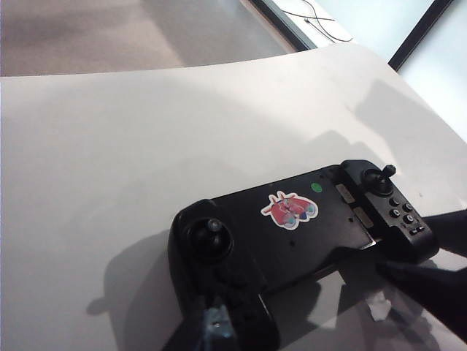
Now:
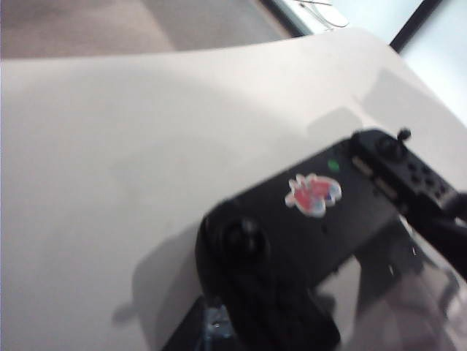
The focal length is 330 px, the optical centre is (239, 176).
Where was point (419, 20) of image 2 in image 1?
[419, 34]
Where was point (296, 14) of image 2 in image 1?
[300, 30]
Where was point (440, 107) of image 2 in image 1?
[430, 115]
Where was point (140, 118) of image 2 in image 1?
[149, 124]
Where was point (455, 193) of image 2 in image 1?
moved
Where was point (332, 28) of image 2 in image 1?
[335, 43]
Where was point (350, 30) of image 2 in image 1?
[345, 45]
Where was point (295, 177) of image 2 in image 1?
moved
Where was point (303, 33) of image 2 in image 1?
[307, 47]
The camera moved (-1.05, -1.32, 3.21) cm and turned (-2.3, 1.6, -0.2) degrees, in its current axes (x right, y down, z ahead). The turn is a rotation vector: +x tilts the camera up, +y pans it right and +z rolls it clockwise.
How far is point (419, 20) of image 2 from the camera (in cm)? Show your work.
Match in image 1: (419, 34)
Lens distortion: small
With the camera's turn undone = (419, 34) rotated by (2.3, -1.6, 0.2) degrees = (411, 21)
Shift in x = 411 - 419 = -8 px, too small to triangulate
Depth by eye ≈ 121.3 cm
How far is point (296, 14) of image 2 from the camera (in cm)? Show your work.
Match in image 1: (300, 30)
Lens distortion: small
With the camera's turn undone = (300, 30) rotated by (2.3, -1.6, 0.2) degrees = (292, 15)
Shift in x = 292 - 296 = -4 px, too small to triangulate
Depth by eye ≈ 180.7 cm
